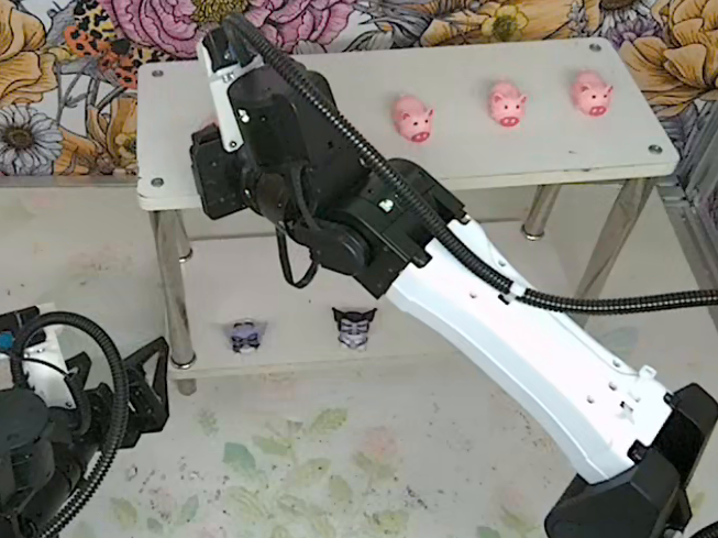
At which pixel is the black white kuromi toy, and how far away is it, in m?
(351, 329), 0.938 m
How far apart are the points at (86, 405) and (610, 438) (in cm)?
40.6
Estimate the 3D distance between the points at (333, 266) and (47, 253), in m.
0.679
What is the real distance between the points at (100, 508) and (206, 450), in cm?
13.3
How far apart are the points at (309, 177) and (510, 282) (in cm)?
14.5
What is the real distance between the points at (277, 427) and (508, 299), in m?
0.509
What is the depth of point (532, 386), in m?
0.524
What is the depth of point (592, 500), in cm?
51.5
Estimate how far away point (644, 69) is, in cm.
114.0
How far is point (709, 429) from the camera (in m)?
0.513
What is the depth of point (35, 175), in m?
1.260
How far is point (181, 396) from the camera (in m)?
1.000
